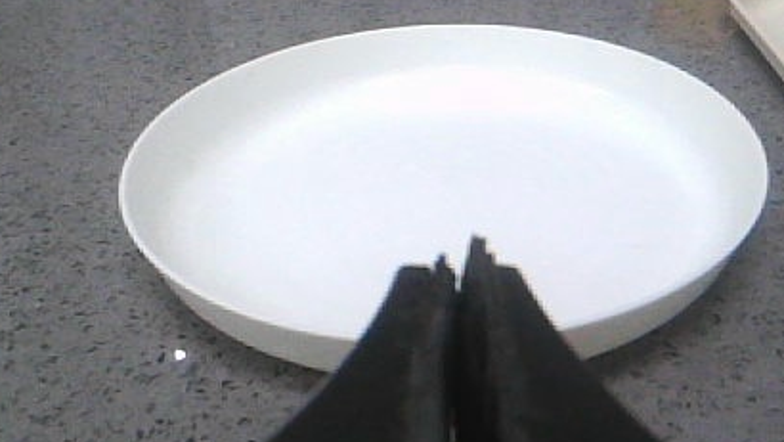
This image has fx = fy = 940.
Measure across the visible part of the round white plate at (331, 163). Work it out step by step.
Actual size ≈ 17.4 cm
Opposite edges: (122, 210), (765, 177)
Apparent size = √((765 − 122)² + (210 − 177)²) = 644 px
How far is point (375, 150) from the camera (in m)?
0.320
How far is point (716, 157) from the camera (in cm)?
28.6
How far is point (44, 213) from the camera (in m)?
0.291
